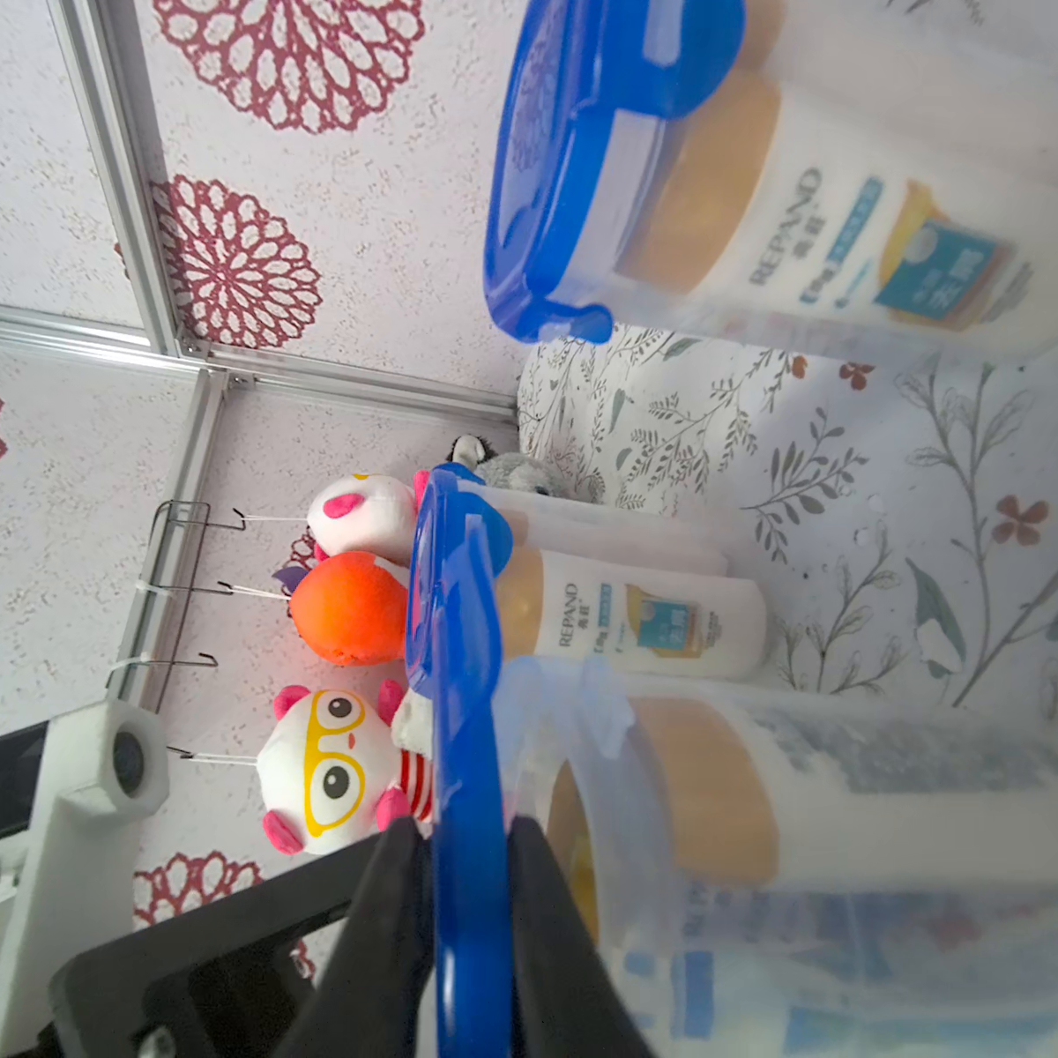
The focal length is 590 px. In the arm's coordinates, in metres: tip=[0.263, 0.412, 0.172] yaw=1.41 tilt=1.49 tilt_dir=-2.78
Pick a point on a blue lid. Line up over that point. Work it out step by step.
Blue lid: at (585, 75)
Spot straight below the gripper: (758, 863)
Offset right in the image ≈ 0.062 m, ignoring height (the point only appears left of the landing spot because of the viewpoint)
Offset up in the image ≈ 0.110 m
Image right, in the arm's axes = (cos(yaw), sin(yaw)) = (cos(1.41), sin(1.41)) = (0.160, 0.987)
Image up, in the arm's axes = (-sin(yaw), cos(yaw)) = (-0.987, 0.160)
Move = offset right × image right + offset up × image up = 0.062 × (0.160, 0.987) + 0.110 × (-0.987, 0.160) = (-0.099, 0.079) m
Target = tip + move = (0.263, 0.412) + (-0.099, 0.079) = (0.164, 0.491) m
Distance to move = √((-0.099)² + 0.079²) = 0.127 m
Lined up before moving (within 0.02 m)? 0.127 ≥ 0.02, so no
